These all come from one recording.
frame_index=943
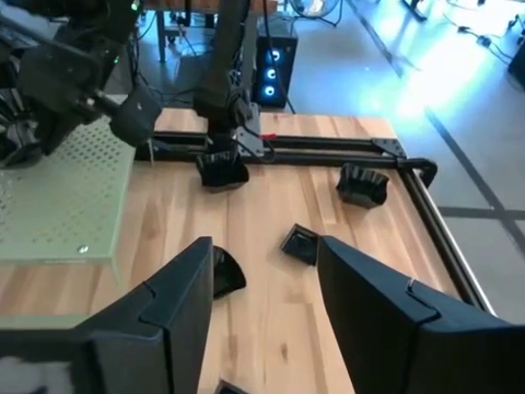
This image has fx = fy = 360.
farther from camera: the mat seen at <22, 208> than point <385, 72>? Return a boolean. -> false
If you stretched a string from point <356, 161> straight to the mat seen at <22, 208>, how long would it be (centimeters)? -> Roughly 58.2 cm.
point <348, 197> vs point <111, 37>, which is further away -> Point <348, 197> is deeper.
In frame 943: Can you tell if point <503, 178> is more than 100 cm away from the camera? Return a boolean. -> true
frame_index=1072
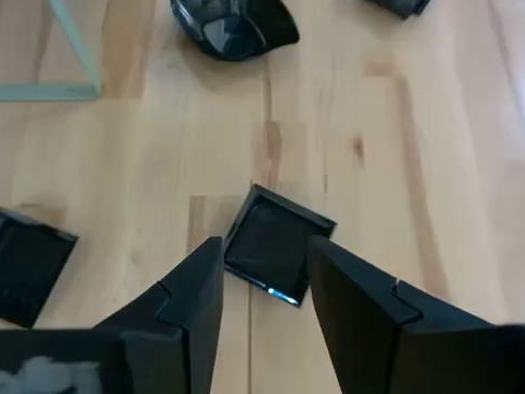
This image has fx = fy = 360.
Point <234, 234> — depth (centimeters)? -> It's about 23.9 cm away.
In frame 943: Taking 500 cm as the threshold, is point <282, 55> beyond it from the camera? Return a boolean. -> false
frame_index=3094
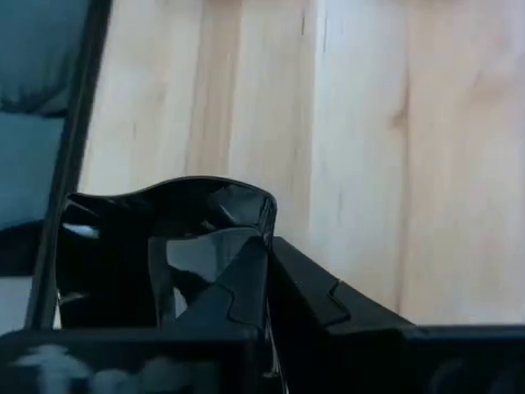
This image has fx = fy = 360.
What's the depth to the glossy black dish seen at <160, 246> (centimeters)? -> 12.9 cm from the camera.
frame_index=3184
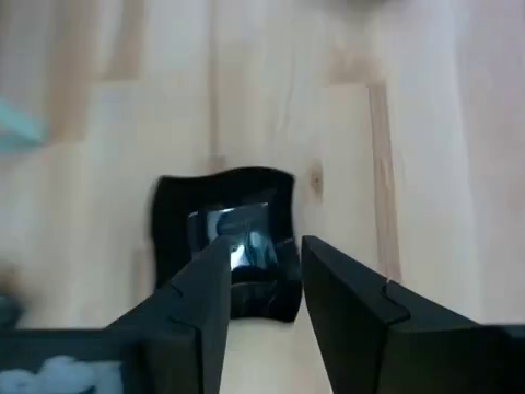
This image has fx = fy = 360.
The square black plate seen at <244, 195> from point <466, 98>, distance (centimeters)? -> Around 15.6 cm.
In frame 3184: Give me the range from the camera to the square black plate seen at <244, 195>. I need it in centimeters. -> 20.4 cm.
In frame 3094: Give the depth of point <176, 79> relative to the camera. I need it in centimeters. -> Close to 20.9 cm.
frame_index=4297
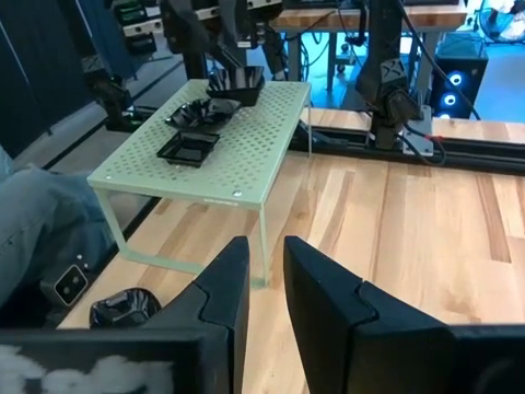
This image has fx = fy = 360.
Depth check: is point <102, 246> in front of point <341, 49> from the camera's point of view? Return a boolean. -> true
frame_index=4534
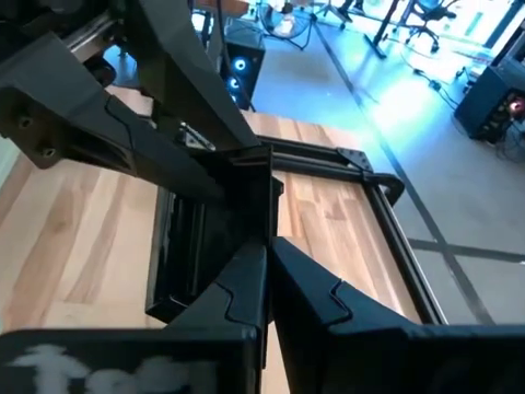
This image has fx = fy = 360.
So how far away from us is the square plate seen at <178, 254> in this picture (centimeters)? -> The depth is 13.1 cm.
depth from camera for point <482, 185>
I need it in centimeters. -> Point <482, 185> sits about 263.9 cm away.
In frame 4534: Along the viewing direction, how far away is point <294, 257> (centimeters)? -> That's 8.9 cm.
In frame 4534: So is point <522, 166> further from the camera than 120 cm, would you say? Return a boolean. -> true
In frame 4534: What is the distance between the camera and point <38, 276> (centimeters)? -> Around 37.2 cm.
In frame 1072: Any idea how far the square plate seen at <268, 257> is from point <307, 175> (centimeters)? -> Straight line: 7.1 cm.
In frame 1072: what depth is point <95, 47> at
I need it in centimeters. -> 29.0 cm.
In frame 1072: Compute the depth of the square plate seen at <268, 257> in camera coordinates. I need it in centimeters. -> 23.8 cm.
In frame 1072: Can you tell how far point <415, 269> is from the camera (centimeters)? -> 25.3 cm from the camera.
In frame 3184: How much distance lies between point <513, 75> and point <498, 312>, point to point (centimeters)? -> Just about 14.6 cm.
